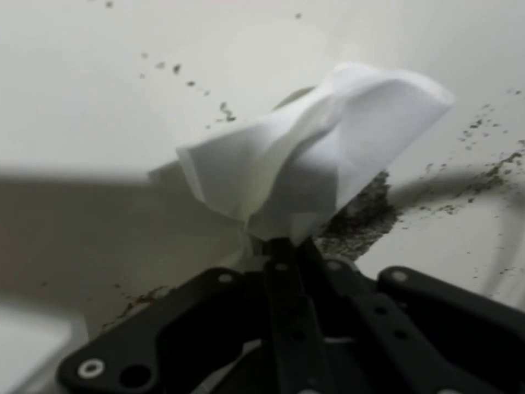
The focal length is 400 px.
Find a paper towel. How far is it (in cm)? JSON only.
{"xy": [325, 148], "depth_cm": 13.0}
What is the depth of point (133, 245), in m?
0.155
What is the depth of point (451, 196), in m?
0.183
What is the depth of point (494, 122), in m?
0.164
